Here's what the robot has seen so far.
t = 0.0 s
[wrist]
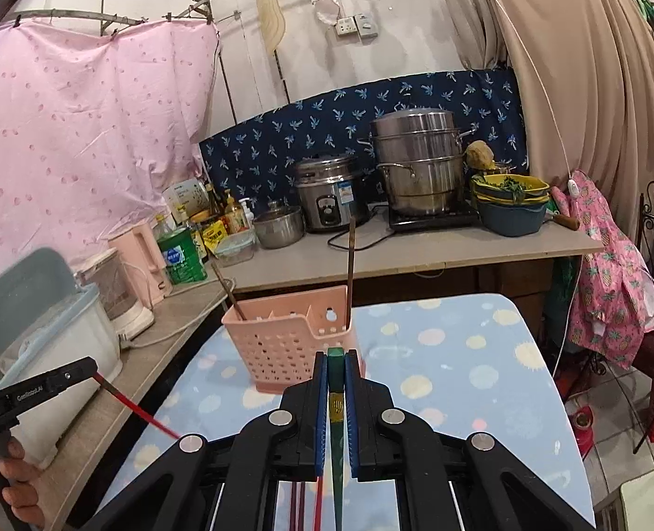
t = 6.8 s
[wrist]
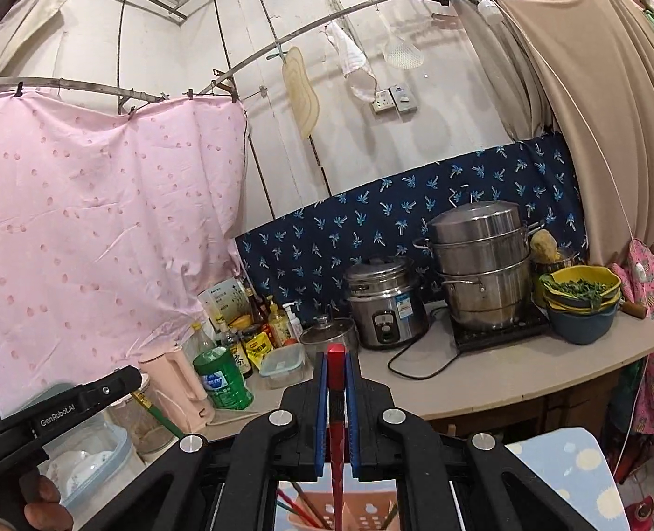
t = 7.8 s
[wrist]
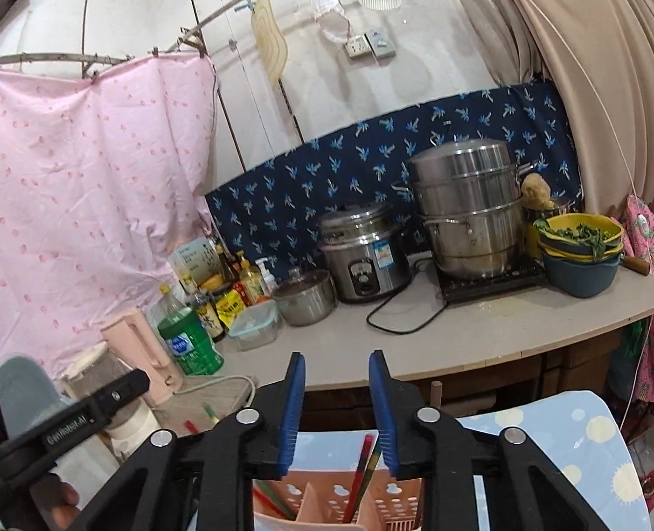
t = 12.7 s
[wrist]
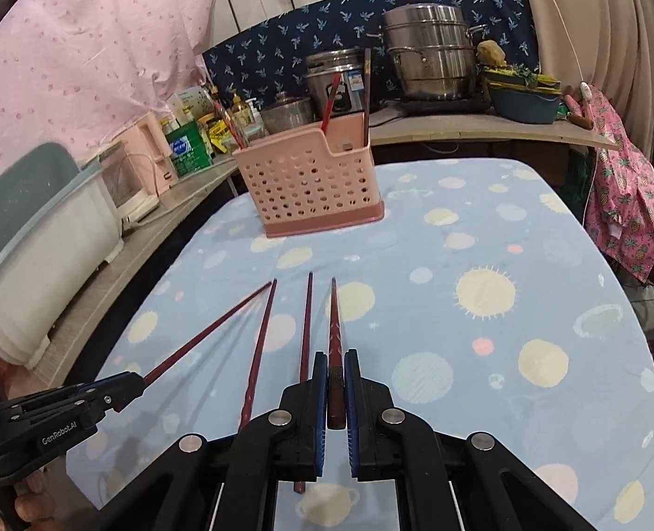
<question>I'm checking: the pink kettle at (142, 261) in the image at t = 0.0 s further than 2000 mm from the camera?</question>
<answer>no</answer>
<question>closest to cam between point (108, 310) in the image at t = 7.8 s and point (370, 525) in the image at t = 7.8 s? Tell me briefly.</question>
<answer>Point (370, 525) in the image at t = 7.8 s is the nearer one.</answer>
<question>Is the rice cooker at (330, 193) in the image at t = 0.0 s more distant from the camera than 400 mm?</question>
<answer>yes</answer>
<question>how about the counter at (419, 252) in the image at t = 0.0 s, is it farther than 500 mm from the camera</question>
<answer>yes</answer>
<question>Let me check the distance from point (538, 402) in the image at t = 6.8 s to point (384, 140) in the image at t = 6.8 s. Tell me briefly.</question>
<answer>My estimate is 1072 mm.</answer>
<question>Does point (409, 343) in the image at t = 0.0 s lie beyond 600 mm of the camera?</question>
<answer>no</answer>
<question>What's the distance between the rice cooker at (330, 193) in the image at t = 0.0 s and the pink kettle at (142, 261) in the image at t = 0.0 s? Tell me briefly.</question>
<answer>I'd say 632 mm.</answer>
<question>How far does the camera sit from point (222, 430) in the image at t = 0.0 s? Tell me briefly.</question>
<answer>About 379 mm.</answer>
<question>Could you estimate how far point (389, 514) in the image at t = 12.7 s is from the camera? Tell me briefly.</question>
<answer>The camera is 131 mm from point (389, 514) in the image at t = 12.7 s.</answer>
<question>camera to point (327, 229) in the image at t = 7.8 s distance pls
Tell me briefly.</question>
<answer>About 803 mm.</answer>
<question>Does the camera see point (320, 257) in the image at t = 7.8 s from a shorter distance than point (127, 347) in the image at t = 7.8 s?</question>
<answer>no</answer>
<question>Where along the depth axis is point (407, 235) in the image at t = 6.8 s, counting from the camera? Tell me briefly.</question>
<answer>Roughly 1038 mm.</answer>
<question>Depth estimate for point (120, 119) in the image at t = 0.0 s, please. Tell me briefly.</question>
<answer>Somewhere near 779 mm.</answer>
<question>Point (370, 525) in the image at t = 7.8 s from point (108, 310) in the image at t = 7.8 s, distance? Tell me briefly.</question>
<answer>About 822 mm apart.</answer>
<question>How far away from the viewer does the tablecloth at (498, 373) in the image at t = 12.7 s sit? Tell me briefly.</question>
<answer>184 mm or so.</answer>
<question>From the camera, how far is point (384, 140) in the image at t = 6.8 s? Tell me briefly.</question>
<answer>Roughly 1091 mm from the viewpoint.</answer>
